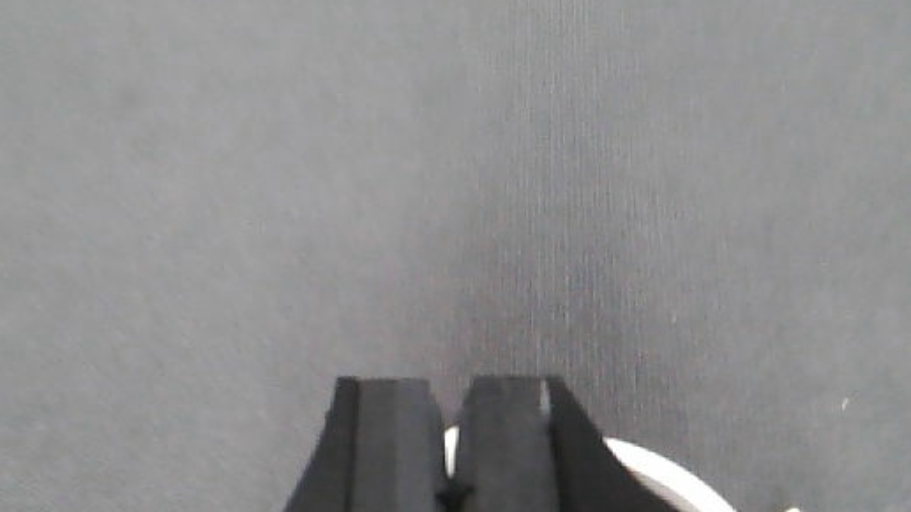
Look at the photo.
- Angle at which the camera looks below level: 65 deg
